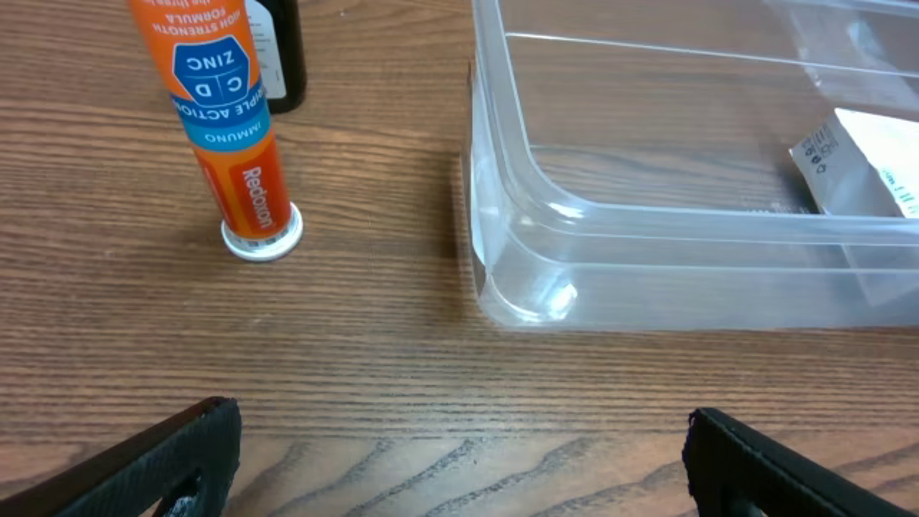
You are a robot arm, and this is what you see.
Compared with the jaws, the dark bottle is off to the left.
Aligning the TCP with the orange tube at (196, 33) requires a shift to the left.
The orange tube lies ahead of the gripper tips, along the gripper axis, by 6.0 centimeters.
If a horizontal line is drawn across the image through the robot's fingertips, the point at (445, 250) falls above it.
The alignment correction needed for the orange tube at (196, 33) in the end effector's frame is 6.7 centimeters left and 7.2 centimeters up.
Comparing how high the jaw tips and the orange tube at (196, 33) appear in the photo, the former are lower.
